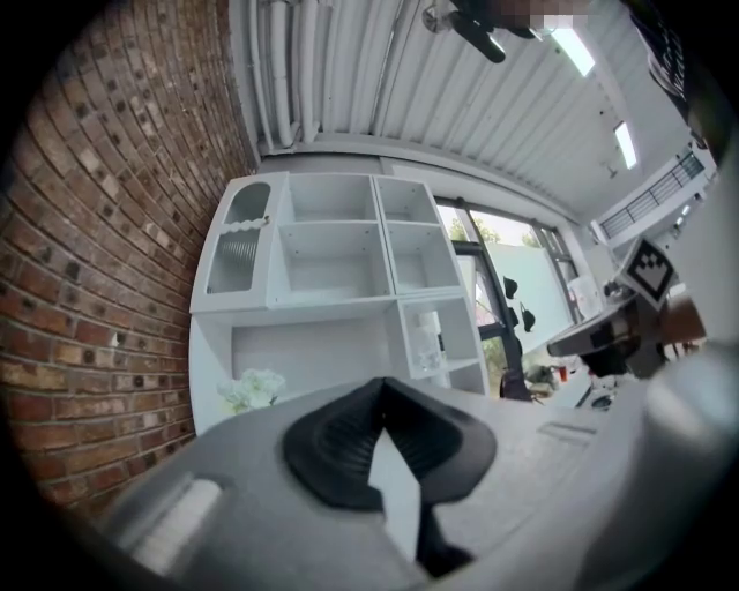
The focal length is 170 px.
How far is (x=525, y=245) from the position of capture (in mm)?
1878

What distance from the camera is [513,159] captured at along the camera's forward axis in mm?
1459

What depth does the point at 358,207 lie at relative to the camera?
2.960ft

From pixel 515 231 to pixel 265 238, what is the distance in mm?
2746

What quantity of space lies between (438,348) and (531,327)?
1.665m

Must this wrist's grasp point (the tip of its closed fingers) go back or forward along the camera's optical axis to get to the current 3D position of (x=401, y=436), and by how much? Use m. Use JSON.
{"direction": "back", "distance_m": 0.025}

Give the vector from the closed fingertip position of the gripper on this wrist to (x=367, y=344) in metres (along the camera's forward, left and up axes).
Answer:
(0.642, 0.045, -0.179)

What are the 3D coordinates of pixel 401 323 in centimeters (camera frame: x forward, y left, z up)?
(52.9, -7.8, -9.7)

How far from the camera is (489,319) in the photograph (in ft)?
4.579

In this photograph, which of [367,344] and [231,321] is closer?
[231,321]

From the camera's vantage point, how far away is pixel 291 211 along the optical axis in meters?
0.748

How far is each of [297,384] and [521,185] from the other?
3.044 meters

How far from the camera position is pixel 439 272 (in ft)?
2.462

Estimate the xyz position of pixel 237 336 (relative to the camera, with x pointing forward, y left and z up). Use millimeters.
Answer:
(635, 611, -195)

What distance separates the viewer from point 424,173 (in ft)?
4.640

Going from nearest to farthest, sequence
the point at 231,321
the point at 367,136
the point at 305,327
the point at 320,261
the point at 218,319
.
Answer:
the point at 218,319
the point at 231,321
the point at 305,327
the point at 320,261
the point at 367,136

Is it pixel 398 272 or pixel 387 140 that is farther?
pixel 387 140

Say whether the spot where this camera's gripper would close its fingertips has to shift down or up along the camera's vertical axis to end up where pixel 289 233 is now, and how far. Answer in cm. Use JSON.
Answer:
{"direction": "up", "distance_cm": 28.0}

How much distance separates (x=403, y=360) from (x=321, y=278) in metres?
0.502

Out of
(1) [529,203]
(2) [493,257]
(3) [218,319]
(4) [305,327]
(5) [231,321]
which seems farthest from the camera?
(1) [529,203]

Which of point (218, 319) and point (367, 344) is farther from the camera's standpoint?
point (367, 344)

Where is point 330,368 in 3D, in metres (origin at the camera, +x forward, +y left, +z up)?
(0.690, 0.192, -0.325)

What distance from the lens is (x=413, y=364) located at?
539 millimetres

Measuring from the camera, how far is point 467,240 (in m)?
1.514

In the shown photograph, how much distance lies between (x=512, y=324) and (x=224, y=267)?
190.3 cm

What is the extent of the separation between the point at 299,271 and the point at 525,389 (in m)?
1.699

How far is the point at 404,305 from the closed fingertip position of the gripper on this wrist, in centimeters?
46.1
